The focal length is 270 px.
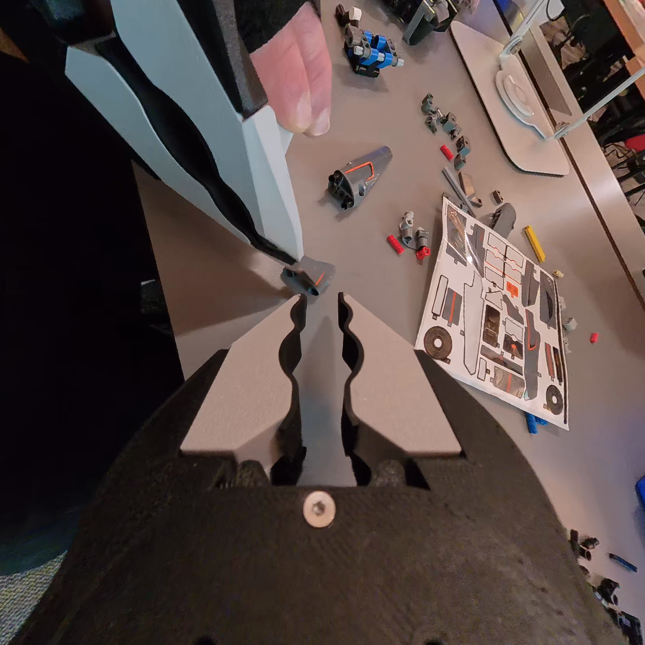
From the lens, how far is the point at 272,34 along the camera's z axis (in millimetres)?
87

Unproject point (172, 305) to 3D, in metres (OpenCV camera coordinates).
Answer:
(-0.071, -0.008, 0.129)

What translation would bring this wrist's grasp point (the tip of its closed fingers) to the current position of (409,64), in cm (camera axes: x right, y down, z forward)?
(9.1, -25.6, 13.2)

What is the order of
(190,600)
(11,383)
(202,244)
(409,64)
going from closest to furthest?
(190,600), (202,244), (11,383), (409,64)

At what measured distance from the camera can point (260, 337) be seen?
0.10 meters

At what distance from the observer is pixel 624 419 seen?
0.28 meters

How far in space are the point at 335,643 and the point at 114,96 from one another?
0.15 metres

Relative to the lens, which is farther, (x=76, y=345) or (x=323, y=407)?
(x=76, y=345)

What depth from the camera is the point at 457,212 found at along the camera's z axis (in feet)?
0.78

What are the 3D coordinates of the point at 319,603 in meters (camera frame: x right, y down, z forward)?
(0.000, 0.041, 0.039)

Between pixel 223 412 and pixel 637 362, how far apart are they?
1.601 feet

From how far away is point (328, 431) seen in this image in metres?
0.14

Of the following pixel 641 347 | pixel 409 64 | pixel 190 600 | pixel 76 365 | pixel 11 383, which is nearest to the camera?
pixel 190 600

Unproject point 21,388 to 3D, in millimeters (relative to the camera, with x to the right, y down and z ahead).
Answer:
(-210, 46, 189)

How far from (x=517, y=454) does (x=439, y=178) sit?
25.9 cm

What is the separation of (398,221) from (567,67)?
4.63 m

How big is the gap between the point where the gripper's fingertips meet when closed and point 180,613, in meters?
0.13

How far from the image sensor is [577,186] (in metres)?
0.40

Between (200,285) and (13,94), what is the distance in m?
0.22

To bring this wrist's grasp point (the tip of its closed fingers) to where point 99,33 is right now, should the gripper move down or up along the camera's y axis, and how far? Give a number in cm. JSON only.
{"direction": "up", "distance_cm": 8.1}

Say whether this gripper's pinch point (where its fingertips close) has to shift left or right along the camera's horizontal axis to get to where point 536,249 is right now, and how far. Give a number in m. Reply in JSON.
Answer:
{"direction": "right", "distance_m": 0.230}

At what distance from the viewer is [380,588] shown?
0.134 ft

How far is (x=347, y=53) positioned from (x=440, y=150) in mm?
119

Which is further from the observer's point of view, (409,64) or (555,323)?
(409,64)

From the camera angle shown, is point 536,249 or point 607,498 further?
point 536,249

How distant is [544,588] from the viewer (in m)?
0.04

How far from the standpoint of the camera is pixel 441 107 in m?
0.29
